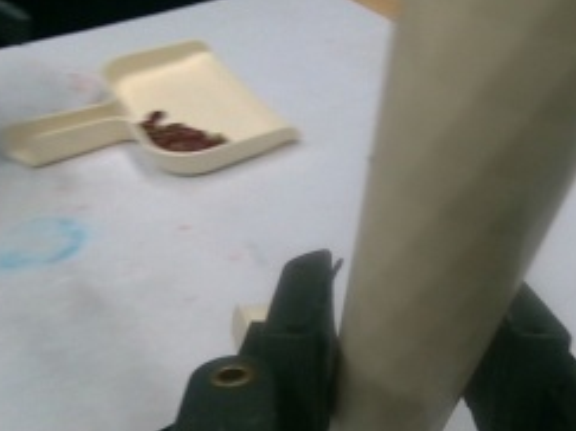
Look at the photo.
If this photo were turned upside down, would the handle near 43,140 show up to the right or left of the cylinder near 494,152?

right

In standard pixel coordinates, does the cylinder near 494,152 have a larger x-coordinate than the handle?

yes

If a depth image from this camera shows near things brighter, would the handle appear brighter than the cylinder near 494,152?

no

